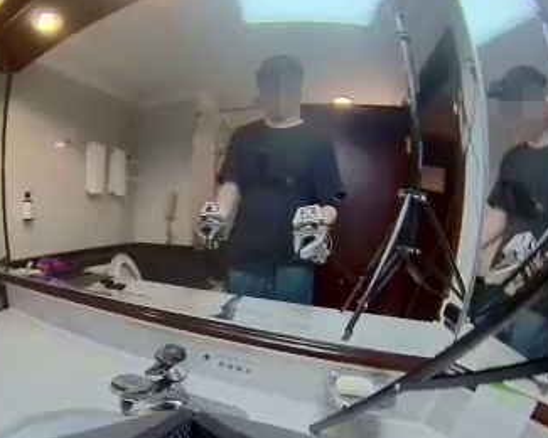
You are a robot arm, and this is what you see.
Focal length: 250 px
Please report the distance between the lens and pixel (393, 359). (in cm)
36.1
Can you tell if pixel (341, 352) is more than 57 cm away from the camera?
no
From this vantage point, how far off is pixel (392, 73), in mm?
1692
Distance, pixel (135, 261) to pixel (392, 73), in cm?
229.1
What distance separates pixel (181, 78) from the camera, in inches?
69.2
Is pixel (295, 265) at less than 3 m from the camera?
yes
